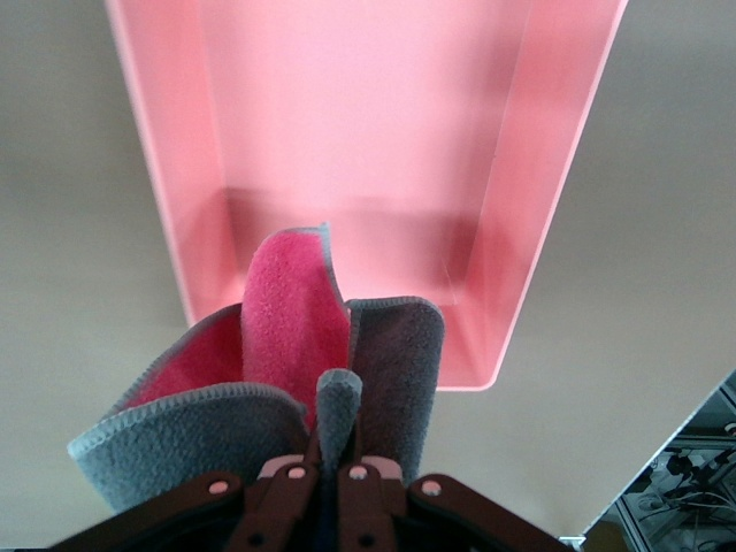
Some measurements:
[request] Taking the spot at [623, 24] as the closer one, how much farther is the spot at [234, 224] (millimetres)?
[reply] 80
[request] Distance of the spot at [515, 466] from the lens (millimetres)?
[reply] 647
[request] If I'm looking through this camera, how far away is the spot at [680, 238] (millimetres)?
[reply] 414
[request] How far from the camera would you say the spot at [140, 493] is (millimetres)?
[reply] 132
[request] Check which of the spot at [202, 464] and the spot at [511, 253] is farther from the camera.
[reply] spot at [511, 253]
